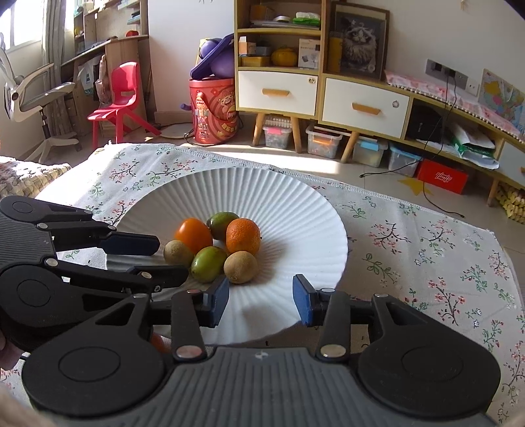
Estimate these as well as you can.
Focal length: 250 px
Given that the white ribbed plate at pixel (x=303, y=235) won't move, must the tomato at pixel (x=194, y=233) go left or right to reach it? Right.
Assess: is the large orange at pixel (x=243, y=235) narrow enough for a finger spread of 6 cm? Yep.
